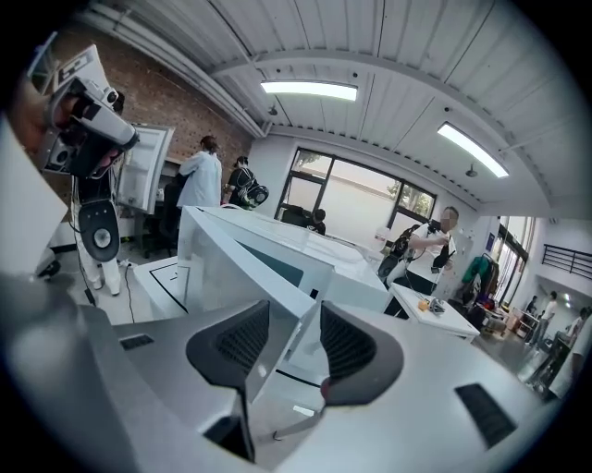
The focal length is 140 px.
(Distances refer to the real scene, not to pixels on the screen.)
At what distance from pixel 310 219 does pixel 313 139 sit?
191.3 centimetres

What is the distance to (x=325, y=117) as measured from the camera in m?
2.192

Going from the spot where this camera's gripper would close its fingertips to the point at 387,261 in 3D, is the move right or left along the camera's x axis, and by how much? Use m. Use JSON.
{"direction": "right", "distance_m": 1.700}

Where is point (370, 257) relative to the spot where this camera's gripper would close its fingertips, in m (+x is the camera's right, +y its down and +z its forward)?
(1.426, 0.380, 2.392)

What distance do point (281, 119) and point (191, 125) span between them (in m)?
1.897

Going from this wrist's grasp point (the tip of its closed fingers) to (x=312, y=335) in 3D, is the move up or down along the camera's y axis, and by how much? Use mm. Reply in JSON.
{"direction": "down", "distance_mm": 143}

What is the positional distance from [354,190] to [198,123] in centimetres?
349.3

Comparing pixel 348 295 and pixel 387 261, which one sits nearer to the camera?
pixel 348 295

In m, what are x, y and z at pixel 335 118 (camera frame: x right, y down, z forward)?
(0.719, -2.175, 2.122)

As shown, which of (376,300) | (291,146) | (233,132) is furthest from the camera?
(291,146)

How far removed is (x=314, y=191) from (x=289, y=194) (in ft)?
2.105

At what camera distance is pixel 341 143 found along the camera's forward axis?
2660mm

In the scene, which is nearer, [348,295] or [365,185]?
[348,295]

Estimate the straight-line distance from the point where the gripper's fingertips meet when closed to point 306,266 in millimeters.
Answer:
152

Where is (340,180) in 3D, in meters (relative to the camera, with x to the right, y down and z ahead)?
(1.057, -1.306, 3.153)

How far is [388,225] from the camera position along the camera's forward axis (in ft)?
9.624

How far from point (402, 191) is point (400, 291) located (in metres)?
2.768

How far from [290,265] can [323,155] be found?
359.1cm

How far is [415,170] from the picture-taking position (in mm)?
2293

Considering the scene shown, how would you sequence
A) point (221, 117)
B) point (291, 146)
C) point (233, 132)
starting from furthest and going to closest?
point (291, 146), point (233, 132), point (221, 117)

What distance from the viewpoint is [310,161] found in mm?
3262

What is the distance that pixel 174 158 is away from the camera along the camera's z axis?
66.04 inches

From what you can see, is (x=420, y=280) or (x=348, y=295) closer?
(x=348, y=295)

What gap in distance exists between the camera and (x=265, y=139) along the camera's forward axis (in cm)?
321.0

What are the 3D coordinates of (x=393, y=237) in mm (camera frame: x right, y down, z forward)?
(2281, 71, 2918)

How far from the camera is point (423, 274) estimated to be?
1.186 m

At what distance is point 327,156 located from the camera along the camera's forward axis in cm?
312.6
